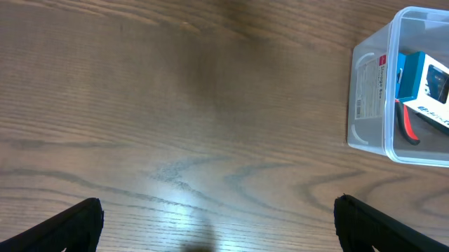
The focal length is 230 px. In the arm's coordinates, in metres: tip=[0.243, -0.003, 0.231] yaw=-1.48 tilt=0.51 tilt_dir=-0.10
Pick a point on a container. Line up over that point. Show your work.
Container: pixel (369, 92)
Where the gripper would land: (207, 156)
Gap right in the picture ~ 0.217 m
Gap up in the picture ~ 0.091 m
Picture right, in the arm's axes = (cos(yaw), sin(yaw)) = (cos(-1.48), sin(-1.48)) = (0.091, -0.996)
Picture up, in the arm's axes = (-sin(yaw), cos(yaw)) = (0.996, 0.091)
Move = gap right * picture right + gap up * picture up = 0.217 * (0.091, -0.996) + 0.091 * (0.996, 0.091) = (0.110, -0.208) m
Target = tip + move = (0.243, -0.003) + (0.110, -0.208) = (0.353, -0.211) m
Distance to move = sqrt(0.110**2 + (-0.208)**2) = 0.235 m
Lined up before moving (within 0.02 m)? 0.235 >= 0.02, so no
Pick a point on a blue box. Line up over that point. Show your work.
Blue box: pixel (429, 81)
Where the gripper would land: (207, 156)
Gap right in the picture ~ 0.311 m
Gap up in the picture ~ 0.109 m
Picture right, in the arm's axes = (cos(yaw), sin(yaw)) = (cos(-1.48), sin(-1.48)) = (0.091, -0.996)
Picture up, in the arm's axes = (-sin(yaw), cos(yaw)) = (0.996, 0.091)
Move = gap right * picture right + gap up * picture up = 0.311 * (0.091, -0.996) + 0.109 * (0.996, 0.091) = (0.137, -0.300) m
Target = tip + move = (0.243, -0.003) + (0.137, -0.300) = (0.380, -0.303) m
Distance to move = sqrt(0.137**2 + (-0.300)**2) = 0.330 m
Lined up before moving (within 0.02 m)? 0.330 >= 0.02, so no
